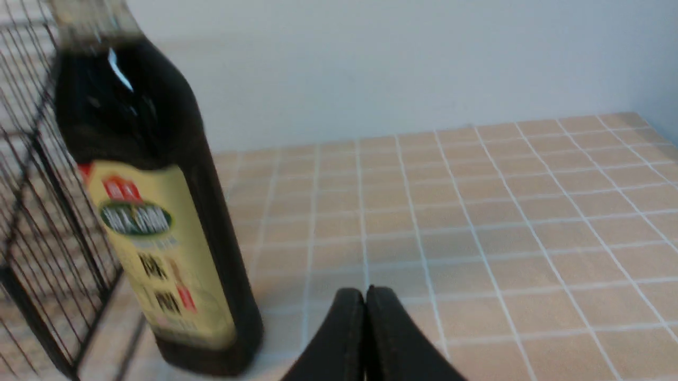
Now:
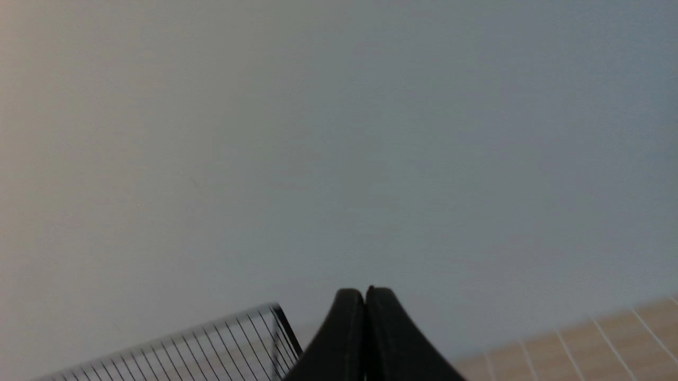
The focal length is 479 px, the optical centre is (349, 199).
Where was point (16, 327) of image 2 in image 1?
out of view
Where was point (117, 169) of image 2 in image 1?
out of view
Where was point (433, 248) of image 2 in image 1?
out of view
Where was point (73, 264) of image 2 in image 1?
out of view
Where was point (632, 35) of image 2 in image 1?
out of view
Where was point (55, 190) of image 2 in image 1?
out of view
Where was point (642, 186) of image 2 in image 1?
out of view
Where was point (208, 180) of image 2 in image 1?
out of view
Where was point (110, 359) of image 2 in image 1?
out of view
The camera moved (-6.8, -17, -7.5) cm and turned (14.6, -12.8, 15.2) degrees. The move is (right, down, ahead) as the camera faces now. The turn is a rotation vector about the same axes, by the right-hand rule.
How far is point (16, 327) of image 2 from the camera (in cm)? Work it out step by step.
Same point in image 1: out of view, so can't triangulate
Depth ≈ 66.3 cm
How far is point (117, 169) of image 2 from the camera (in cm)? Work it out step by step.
Same point in image 1: out of view, so can't triangulate
Depth ≈ 56.2 cm
